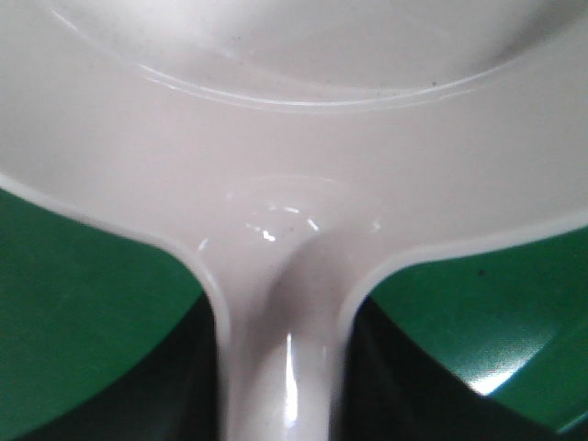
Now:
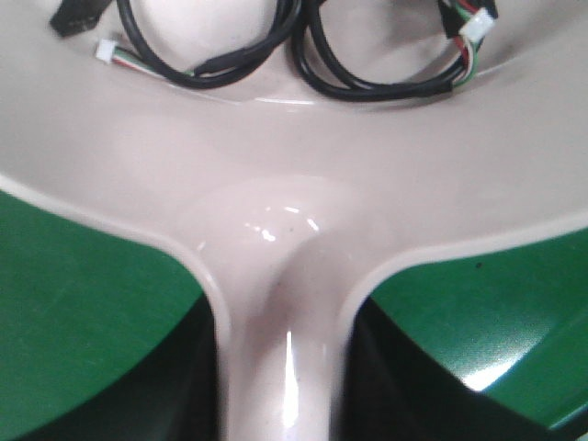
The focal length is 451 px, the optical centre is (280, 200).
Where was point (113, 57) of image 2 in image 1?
moved
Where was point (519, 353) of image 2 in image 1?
[522, 360]
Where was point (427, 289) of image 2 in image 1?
[430, 296]
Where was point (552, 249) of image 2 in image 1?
[554, 257]
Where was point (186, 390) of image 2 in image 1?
on the gripper
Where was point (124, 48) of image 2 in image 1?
moved
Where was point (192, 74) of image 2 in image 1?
moved
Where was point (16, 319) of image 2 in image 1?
[19, 324]
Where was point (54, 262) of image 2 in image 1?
[58, 267]
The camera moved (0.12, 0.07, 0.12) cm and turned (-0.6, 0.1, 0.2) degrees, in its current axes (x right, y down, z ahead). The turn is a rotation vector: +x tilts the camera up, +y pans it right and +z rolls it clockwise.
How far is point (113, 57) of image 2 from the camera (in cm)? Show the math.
In image 1: it moved, so can't triangulate
Depth by eye: about 13.6 cm
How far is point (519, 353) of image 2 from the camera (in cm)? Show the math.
In image 1: (522, 360)
Lens distortion: small
Corrected for the turn = (522, 360) rotated by (0.6, -0.1, -0.2) degrees = (521, 354)
Shift in x = 521 - 519 = 2 px, too small to triangulate
Depth by eye: about 20.0 cm
